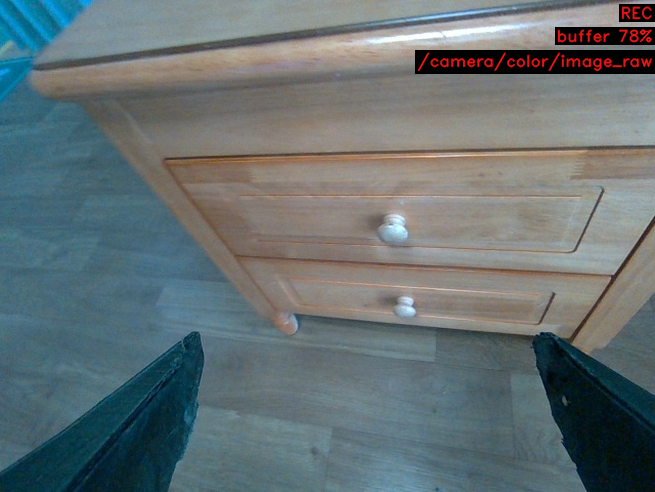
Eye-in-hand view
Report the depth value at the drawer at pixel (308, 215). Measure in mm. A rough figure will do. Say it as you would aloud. three hundred sixty-four millimetres
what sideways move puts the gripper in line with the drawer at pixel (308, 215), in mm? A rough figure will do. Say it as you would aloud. left by twenty-six millimetres
